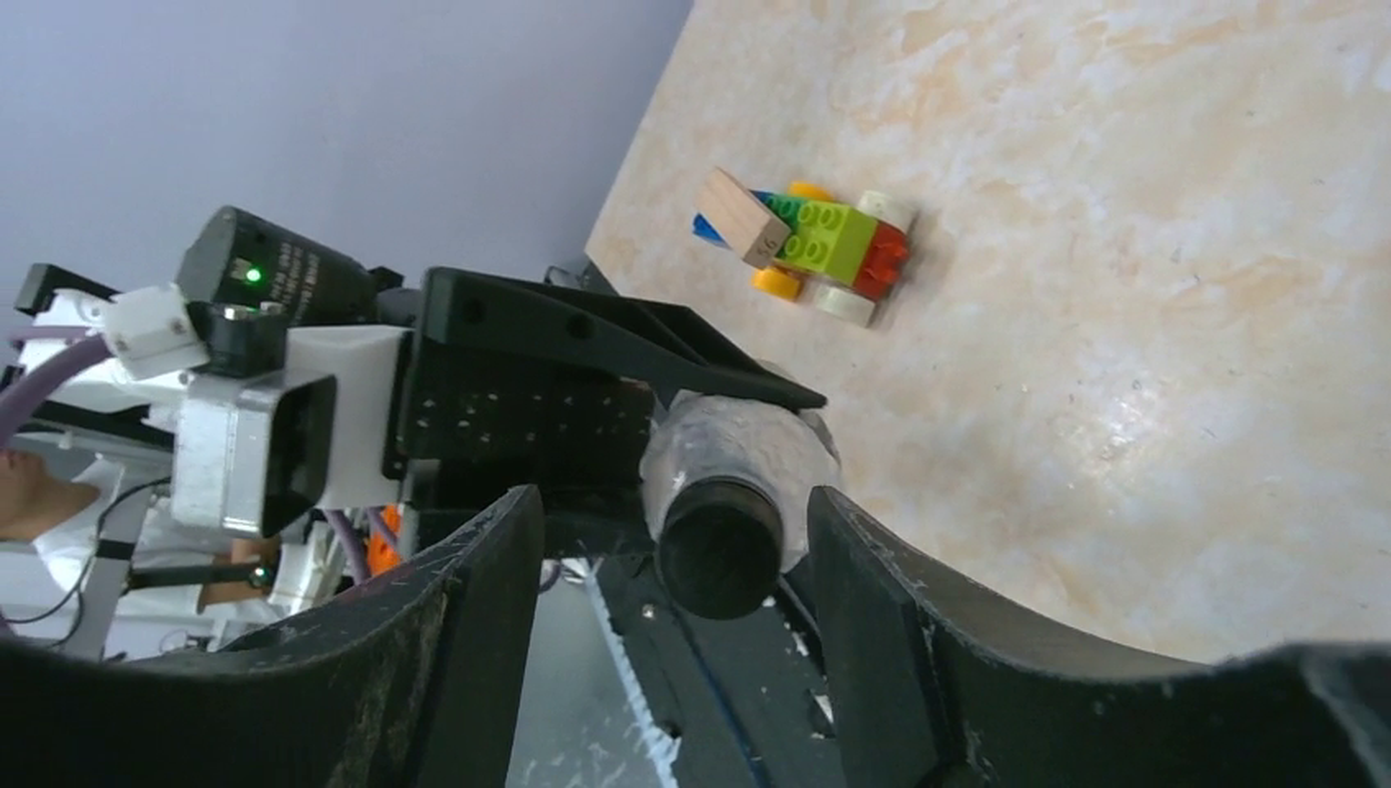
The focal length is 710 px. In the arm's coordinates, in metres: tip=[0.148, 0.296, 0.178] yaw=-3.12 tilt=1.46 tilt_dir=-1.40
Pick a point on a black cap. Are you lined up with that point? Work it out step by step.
Black cap: at (722, 532)
Going straight down, the gripper lands at: (737, 513)
Offset right in the picture ~ -0.005 m
Offset up in the picture ~ -0.003 m
Picture right, in the arm's axes = (cos(yaw), sin(yaw)) = (cos(-3.12), sin(-3.12)) = (-1.000, -0.022)
Picture up, in the arm's axes = (-sin(yaw), cos(yaw)) = (0.022, -1.000)
Move = offset right * picture right + offset up * picture up = -0.005 * (-1.000, -0.022) + (-0.003) * (0.022, -1.000) = (0.005, 0.003) m
Goal = tip + move = (0.148, 0.296) + (0.005, 0.003) = (0.153, 0.299) m
Length of the move = sqrt(0.005**2 + 0.003**2) = 0.006 m
Lined up (within 0.02 m)? 0.006 < 0.02, so yes
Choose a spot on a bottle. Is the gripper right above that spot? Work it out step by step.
Bottle: at (740, 455)
Going straight down, the gripper lands at: (737, 513)
Offset right in the picture ~ -0.015 m
Offset up in the picture ~ 0.024 m
Picture right, in the arm's axes = (cos(yaw), sin(yaw)) = (cos(-3.12), sin(-3.12)) = (-1.000, -0.022)
Picture up, in the arm's axes = (-sin(yaw), cos(yaw)) = (0.022, -1.000)
Move = offset right * picture right + offset up * picture up = -0.015 * (-1.000, -0.022) + 0.024 * (0.022, -1.000) = (0.016, -0.024) m
Goal = tip + move = (0.148, 0.296) + (0.016, -0.024) = (0.164, 0.272) m
Length of the move = sqrt(0.016**2 + (-0.024)**2) = 0.029 m
Lined up (within 0.02 m)? 0.029 >= 0.02, so no
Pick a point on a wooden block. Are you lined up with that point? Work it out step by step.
Wooden block: at (750, 229)
Going straight down, the gripper lands at: (737, 513)
Offset right in the picture ~ -0.075 m
Offset up in the picture ~ 0.182 m
Picture right, in the arm's axes = (cos(yaw), sin(yaw)) = (cos(-3.12), sin(-3.12)) = (-1.000, -0.022)
Picture up, in the arm's axes = (-sin(yaw), cos(yaw)) = (0.022, -1.000)
Move = offset right * picture right + offset up * picture up = -0.075 * (-1.000, -0.022) + 0.182 * (0.022, -1.000) = (0.079, -0.180) m
Goal = tip + move = (0.148, 0.296) + (0.079, -0.180) = (0.227, 0.116) m
Length of the move = sqrt(0.079**2 + (-0.180)**2) = 0.197 m
Lined up (within 0.02 m)? 0.197 >= 0.02, so no
